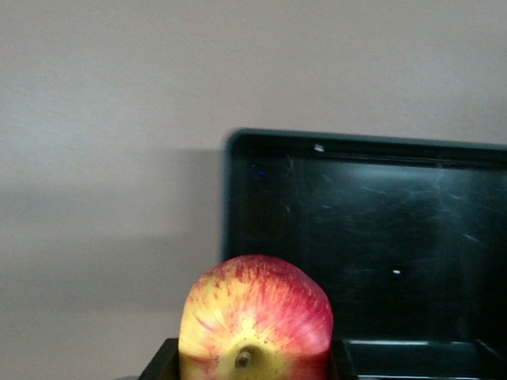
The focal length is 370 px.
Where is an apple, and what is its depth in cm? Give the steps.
Position in the image: (256, 332)
Edges: (178, 338), (328, 351)
Apparent size = √((328 - 178)² + (351 - 338)²) = 151 px
True size ≈ 5.9 cm
Distance from the camera = focal length · true size / apparent size = 370 · 5.9 / 151 = 14.5 cm
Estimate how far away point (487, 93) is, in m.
0.334
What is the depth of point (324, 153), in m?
0.334
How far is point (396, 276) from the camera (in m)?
0.358
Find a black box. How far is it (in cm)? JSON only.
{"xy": [442, 248], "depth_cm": 35.5}
